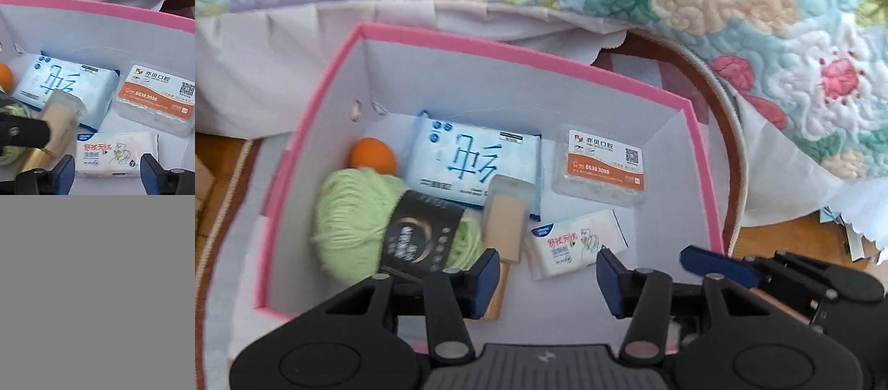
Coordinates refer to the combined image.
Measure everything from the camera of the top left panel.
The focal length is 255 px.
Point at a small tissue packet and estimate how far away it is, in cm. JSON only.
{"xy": [113, 155], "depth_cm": 24.2}
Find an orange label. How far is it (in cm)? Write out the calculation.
Location: (157, 98)
Endpoints: (121, 88), (192, 111)
Span in the image = √((192 - 121)² + (111 - 88)²) = 75 px
True span ≈ 7.8 cm
Distance from the camera = focal length · true span / span in the image = 255 · 7.8 / 75 = 26.5 cm
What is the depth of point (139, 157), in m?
0.237
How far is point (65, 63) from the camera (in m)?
0.310
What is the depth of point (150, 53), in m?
0.265
